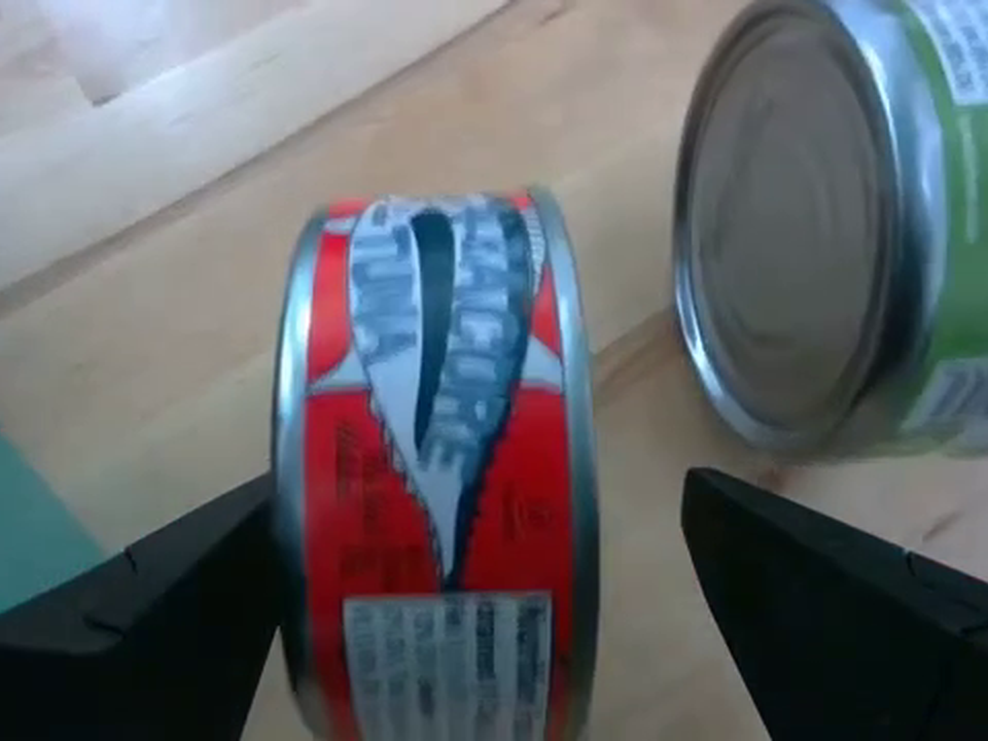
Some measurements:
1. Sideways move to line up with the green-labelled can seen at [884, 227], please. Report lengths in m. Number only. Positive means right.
0.052
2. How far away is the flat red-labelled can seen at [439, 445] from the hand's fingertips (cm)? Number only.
3.9
